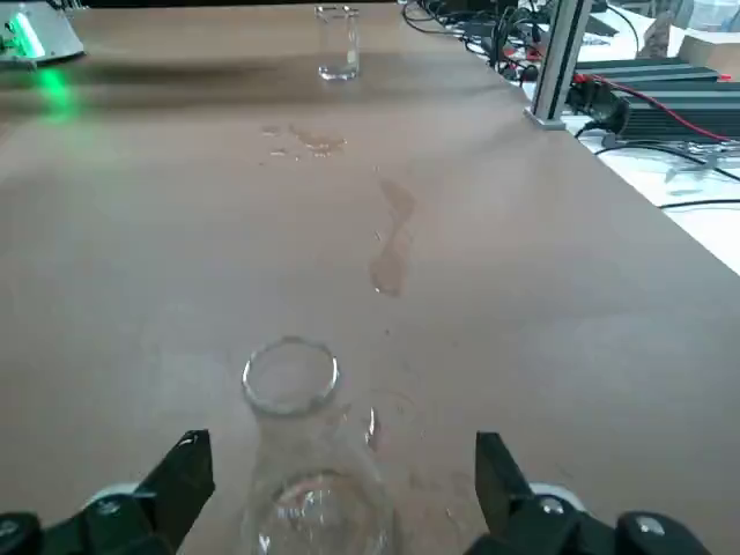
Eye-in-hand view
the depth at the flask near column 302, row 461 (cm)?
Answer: 28.8 cm.
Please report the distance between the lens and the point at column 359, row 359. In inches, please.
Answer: 13.9 in.
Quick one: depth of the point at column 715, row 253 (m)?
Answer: 0.471 m.
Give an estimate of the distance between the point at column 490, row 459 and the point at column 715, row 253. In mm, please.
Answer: 490 mm.
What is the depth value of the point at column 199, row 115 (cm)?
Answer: 75.9 cm.
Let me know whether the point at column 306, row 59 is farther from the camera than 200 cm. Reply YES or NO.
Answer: NO.
